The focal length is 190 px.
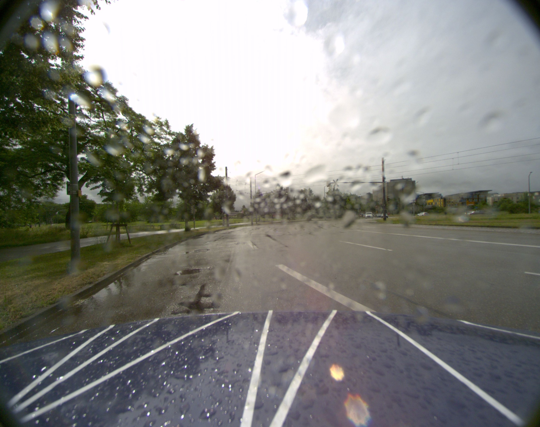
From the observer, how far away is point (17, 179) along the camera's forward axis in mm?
16471

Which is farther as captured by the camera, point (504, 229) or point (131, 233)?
point (131, 233)

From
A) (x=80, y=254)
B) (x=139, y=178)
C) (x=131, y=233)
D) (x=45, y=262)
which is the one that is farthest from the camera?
(x=131, y=233)

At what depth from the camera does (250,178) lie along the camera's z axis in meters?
34.7

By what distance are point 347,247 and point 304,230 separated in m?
9.75

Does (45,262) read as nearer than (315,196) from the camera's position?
Yes

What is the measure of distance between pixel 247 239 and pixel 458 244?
1086 cm

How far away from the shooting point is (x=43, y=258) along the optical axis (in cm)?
839

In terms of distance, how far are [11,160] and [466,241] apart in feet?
98.1

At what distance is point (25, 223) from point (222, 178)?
21921mm

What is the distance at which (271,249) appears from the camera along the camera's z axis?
892 centimetres

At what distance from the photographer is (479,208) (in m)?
60.2

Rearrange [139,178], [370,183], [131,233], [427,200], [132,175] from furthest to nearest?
[427,200], [370,183], [131,233], [139,178], [132,175]

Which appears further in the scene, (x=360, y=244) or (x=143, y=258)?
(x=360, y=244)

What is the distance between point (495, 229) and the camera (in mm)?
11620

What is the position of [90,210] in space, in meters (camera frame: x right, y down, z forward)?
(-73.50, -2.22, 77.21)

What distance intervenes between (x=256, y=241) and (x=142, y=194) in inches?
645

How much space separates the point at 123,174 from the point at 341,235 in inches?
509

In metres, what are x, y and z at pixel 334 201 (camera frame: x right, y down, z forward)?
(18.69, -4.14, 55.87)

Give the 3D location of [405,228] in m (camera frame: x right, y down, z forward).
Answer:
(10.94, 1.05, 15.42)

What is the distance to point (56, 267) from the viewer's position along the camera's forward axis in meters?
6.65

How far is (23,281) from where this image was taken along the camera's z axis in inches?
205

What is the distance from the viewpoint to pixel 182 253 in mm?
9042
